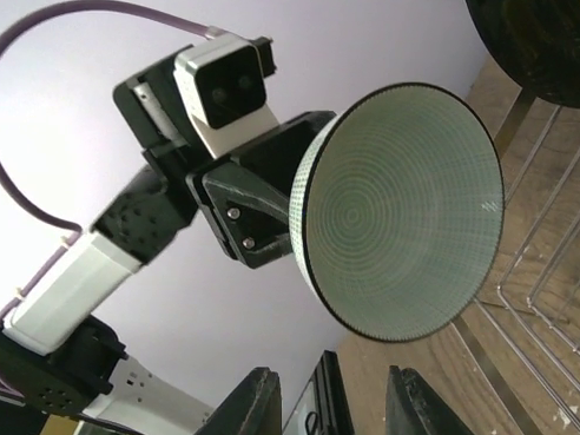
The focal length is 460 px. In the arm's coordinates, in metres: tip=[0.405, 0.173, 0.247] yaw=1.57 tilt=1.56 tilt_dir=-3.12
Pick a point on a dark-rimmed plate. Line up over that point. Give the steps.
Dark-rimmed plate: pixel (535, 34)
Where the gripper would land: right of the image
Gap right in the image ≈ 0.104 m (as if seen from straight overhead; perspective puts the point's pixel left of the landing spot)
Gap up in the image ≈ 0.224 m
Image right, in the arm's axes = (cos(yaw), sin(yaw)) = (cos(1.57), sin(1.57)) = (0.001, 1.000)
Image up, in the arm's axes = (-sin(yaw), cos(yaw)) = (-1.000, 0.001)
Move = gap right · image right + gap up · image up = 0.104 · (0.001, 1.000) + 0.224 · (-1.000, 0.001) = (-0.224, 0.104) m
Target = tip + move = (0.405, 0.173) + (-0.224, 0.104) = (0.181, 0.277) m
Length of the move = √((-0.224)² + 0.104²) = 0.247 m
Lined up to begin with (within 0.02 m)? 0.247 ≥ 0.02, so no
